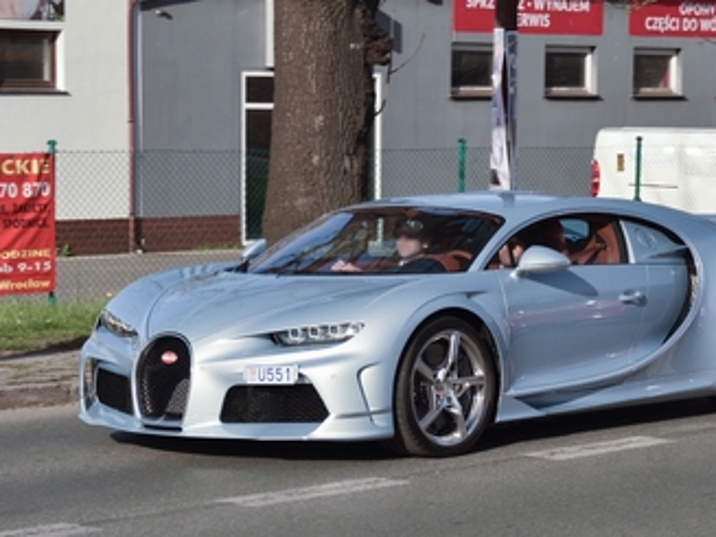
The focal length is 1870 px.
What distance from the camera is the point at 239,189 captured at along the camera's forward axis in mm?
27714

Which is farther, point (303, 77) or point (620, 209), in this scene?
point (303, 77)

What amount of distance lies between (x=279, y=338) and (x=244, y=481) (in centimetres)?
72

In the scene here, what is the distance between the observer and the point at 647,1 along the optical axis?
24.6 meters

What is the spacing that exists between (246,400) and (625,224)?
280 centimetres

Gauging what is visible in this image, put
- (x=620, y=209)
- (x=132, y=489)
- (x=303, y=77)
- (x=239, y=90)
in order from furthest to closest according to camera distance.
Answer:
1. (x=239, y=90)
2. (x=303, y=77)
3. (x=620, y=209)
4. (x=132, y=489)

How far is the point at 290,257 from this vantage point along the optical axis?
10543 millimetres

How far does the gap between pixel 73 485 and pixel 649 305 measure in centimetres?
348

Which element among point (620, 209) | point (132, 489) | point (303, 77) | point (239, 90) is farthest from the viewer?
point (239, 90)

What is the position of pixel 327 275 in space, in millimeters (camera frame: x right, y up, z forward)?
(-164, -35, 10041)

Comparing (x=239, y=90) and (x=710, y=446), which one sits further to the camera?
(x=239, y=90)

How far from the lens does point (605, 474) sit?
928 centimetres

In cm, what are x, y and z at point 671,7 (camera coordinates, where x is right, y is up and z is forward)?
(545, 454, 3261)

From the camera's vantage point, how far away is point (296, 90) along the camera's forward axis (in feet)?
51.6

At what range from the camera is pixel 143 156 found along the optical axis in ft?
87.4

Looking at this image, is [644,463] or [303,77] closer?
[644,463]

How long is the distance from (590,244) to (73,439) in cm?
314

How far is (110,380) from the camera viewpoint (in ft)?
32.0

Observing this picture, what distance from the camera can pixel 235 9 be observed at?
27.6 metres

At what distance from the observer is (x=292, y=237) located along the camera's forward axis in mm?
10966

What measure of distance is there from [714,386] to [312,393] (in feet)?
9.61

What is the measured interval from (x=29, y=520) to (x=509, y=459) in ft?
8.79

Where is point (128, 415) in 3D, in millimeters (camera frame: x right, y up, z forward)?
(-1181, -754, 9609)
